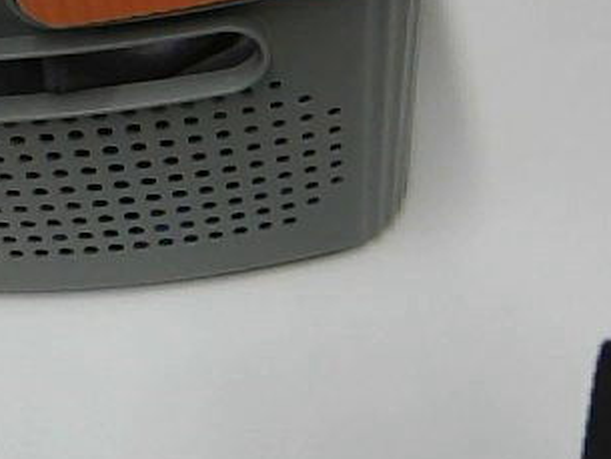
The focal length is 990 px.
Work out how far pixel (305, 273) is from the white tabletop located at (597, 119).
16.5 centimetres
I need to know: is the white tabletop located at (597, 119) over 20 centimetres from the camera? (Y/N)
Y
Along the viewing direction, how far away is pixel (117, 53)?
32.8 centimetres
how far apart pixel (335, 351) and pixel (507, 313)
7.4 centimetres
